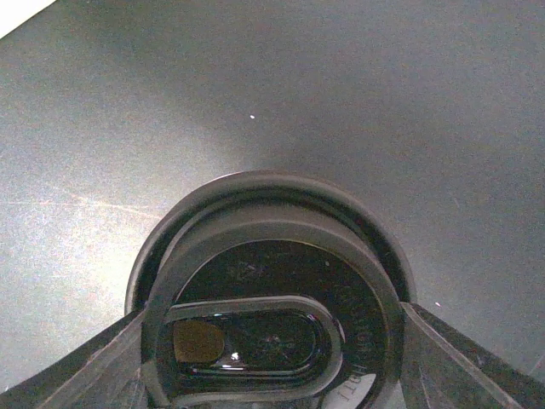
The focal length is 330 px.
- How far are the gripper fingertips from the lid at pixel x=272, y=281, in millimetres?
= 14
